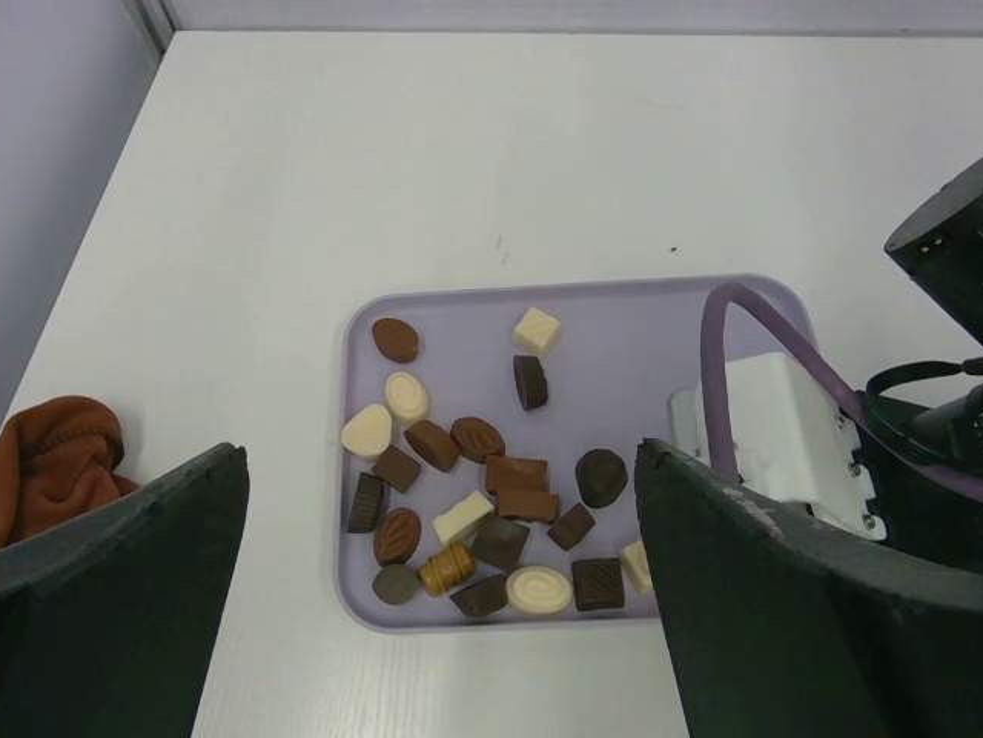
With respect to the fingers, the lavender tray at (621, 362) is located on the right.
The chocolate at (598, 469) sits 26cm from the gripper's fingertips.
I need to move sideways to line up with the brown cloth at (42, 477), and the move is 23cm to the left.
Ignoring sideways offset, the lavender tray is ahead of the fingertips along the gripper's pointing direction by 20cm.
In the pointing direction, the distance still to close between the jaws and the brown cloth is 11cm.
